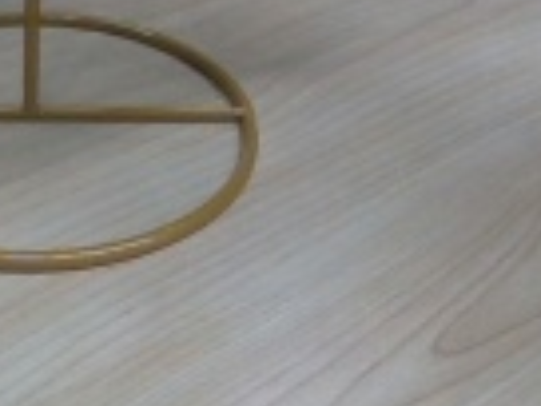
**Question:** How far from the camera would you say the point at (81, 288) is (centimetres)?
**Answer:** Roughly 23.9 centimetres

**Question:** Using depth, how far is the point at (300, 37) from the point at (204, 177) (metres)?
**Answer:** Roughly 0.118 metres

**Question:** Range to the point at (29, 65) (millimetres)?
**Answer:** Roughly 285 millimetres

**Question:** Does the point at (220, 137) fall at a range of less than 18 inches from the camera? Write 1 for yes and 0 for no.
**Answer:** 1

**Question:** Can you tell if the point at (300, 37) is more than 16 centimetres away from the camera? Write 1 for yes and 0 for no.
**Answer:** 1

